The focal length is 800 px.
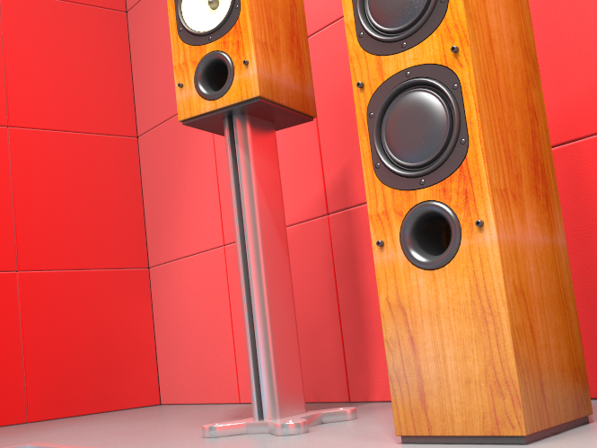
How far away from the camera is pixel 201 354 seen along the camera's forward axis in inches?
103

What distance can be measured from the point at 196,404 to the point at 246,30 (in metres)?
1.49

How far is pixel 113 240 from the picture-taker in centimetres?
284

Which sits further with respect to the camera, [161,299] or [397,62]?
[161,299]

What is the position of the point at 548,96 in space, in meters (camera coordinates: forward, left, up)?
(1.65, -0.50, 0.26)

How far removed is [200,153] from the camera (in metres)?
2.65

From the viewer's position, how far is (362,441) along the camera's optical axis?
1.26m

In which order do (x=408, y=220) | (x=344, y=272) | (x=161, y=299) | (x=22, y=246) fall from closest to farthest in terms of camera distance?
(x=408, y=220) → (x=344, y=272) → (x=22, y=246) → (x=161, y=299)

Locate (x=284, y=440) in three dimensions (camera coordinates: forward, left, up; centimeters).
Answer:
(137, 2, -37)

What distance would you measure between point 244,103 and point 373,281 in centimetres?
66

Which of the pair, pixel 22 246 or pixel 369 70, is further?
pixel 22 246

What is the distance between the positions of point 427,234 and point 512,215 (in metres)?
0.13

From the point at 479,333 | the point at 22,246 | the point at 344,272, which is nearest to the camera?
the point at 479,333

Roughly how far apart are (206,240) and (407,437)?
1.53m

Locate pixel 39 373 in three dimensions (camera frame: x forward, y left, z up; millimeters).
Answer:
(2569, 859, -497)

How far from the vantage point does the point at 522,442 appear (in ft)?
3.51

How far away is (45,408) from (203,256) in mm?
725

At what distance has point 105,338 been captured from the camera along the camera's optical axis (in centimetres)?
274

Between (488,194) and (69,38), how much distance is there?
2.18 m

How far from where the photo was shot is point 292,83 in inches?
65.7

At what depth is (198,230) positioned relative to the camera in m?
2.65

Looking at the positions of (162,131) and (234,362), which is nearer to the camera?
(234,362)

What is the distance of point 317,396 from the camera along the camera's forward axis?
2179mm
